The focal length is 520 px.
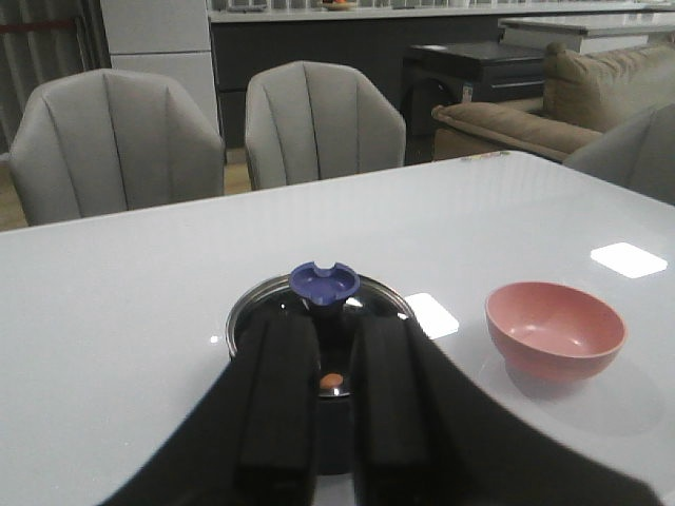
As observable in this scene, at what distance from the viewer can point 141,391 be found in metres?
0.518

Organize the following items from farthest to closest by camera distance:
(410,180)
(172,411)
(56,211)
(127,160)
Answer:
(127,160)
(56,211)
(410,180)
(172,411)

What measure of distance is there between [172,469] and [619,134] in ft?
4.049

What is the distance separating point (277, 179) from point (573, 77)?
1204mm

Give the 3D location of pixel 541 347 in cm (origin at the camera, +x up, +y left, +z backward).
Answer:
(-12.7, -21.8, -56.0)

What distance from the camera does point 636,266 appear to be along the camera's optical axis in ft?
2.435

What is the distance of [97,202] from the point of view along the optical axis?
132.7cm

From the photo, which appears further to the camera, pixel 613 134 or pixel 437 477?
pixel 613 134

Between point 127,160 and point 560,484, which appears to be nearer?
point 560,484

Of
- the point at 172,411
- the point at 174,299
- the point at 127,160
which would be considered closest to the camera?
the point at 172,411

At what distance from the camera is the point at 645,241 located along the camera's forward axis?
0.811 m

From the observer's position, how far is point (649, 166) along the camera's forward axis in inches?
42.49

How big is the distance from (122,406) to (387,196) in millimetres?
615

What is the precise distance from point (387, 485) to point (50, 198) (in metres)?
1.326

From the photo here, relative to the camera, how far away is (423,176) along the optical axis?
3.562 ft

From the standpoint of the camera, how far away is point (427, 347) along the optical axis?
100 mm

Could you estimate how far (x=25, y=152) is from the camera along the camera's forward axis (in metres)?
1.165

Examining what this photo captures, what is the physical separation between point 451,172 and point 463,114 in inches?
36.20

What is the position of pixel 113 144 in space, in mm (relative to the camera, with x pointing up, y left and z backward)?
(217, 578, -1337)

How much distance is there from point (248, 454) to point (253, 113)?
1363 millimetres

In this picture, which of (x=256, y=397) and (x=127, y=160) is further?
(x=127, y=160)

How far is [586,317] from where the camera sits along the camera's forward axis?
563 mm

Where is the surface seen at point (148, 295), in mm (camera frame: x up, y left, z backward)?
(-86, 247, -674)
